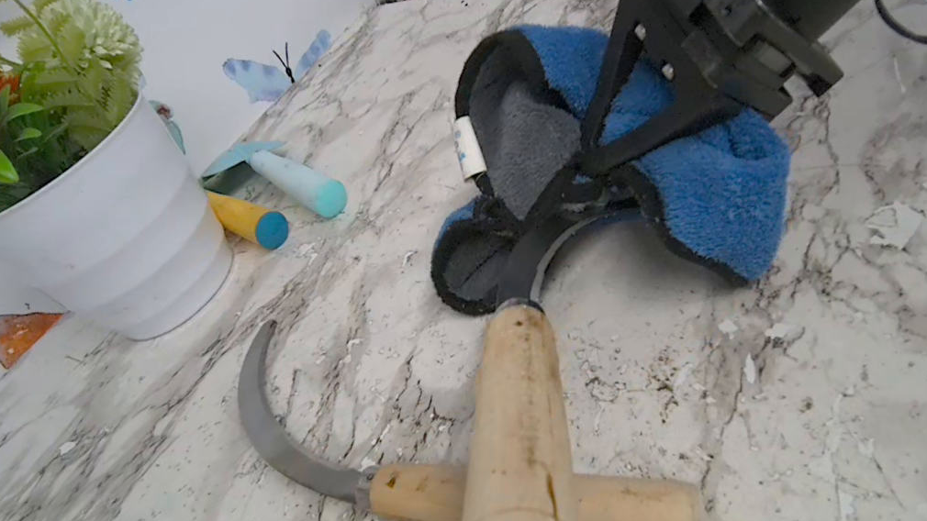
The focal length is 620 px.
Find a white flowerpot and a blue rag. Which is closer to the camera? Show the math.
White flowerpot: pixel (114, 237), depth: about 35.3 cm
Blue rag: pixel (707, 186), depth: about 23.5 cm
Compare the depths: 23.5 < 35.3
Answer: blue rag
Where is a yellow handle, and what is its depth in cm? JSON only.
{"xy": [640, 519], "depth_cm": 19.9}
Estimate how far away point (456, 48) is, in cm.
54.2
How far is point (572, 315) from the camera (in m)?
0.295
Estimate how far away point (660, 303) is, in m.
0.280
